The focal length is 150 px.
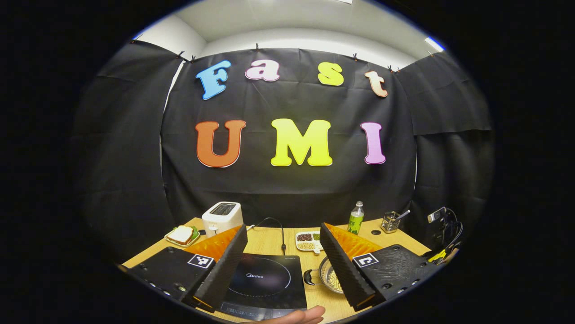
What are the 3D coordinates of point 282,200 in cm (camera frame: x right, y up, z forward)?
(-2.3, -22.5, 75.7)

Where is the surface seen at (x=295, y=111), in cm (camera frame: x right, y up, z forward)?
(5.1, 34.9, 78.3)

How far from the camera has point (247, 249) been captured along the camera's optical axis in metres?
0.454

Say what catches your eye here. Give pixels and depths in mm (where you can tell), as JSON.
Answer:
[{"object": "cooktop", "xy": [265, 278]}, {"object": "white toaster", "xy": [223, 216], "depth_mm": 468}, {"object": "sandwich plate", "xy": [182, 235], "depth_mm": 410}, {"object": "pot", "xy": [330, 278]}]

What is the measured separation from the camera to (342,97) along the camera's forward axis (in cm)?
78.8

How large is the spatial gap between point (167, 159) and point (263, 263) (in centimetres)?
83.7

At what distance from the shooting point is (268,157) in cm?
76.9

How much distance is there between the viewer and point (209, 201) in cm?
72.0

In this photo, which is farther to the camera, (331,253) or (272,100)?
(272,100)

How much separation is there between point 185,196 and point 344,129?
3.499 feet

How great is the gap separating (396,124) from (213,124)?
118.8cm

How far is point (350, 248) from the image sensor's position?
85 millimetres

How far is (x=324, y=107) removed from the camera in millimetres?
791

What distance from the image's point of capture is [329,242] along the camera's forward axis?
106 millimetres

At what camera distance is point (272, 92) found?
764 millimetres

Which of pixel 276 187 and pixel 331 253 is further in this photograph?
pixel 276 187

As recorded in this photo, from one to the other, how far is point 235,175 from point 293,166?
31.9cm

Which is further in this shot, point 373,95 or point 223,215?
point 373,95
